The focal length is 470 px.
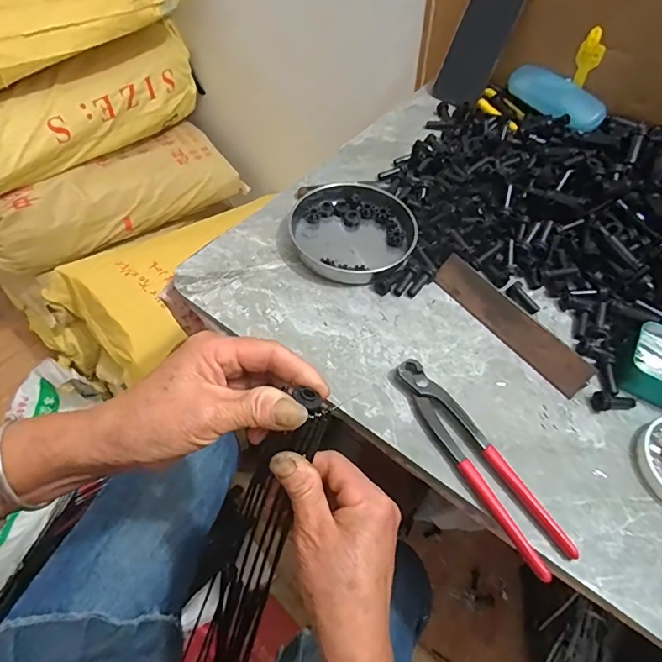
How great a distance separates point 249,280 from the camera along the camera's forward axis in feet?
1.66

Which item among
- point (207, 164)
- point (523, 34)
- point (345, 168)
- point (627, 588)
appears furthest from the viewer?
point (207, 164)

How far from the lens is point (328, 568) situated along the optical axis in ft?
0.88

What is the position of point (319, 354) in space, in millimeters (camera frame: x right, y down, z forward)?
(-11, 23, 462)

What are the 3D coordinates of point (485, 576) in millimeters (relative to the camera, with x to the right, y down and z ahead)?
(365, 579, 1107)

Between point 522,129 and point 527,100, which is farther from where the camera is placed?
point 527,100

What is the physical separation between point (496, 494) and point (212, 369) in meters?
0.26

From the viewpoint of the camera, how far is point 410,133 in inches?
27.55

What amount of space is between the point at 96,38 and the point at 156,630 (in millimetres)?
1023

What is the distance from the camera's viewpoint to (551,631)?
103.7 centimetres

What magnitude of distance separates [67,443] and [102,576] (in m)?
0.25

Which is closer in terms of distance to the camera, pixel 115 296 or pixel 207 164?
pixel 115 296

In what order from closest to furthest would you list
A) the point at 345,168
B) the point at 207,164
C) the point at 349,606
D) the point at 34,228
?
the point at 349,606 → the point at 345,168 → the point at 34,228 → the point at 207,164

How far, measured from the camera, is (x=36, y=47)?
86.8 centimetres

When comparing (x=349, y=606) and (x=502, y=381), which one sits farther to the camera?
(x=502, y=381)

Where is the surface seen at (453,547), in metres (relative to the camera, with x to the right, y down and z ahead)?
(0.291, 0.516, 1.121)

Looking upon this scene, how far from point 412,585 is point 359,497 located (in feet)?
1.32

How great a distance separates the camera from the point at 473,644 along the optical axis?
3.326ft

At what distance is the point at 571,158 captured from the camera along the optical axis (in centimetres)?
59.6

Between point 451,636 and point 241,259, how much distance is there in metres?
0.97

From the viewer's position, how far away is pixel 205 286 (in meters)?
0.50

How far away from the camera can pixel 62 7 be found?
89.2 centimetres

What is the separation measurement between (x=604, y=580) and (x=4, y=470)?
421mm
